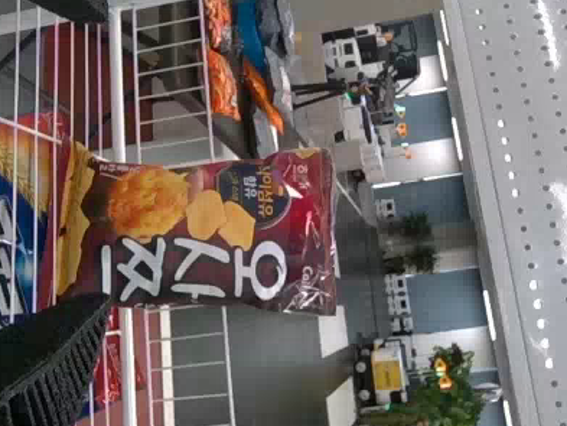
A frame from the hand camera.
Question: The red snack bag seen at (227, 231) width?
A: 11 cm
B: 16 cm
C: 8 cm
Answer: A

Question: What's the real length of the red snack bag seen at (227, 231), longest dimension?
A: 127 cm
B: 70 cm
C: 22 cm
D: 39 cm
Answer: C

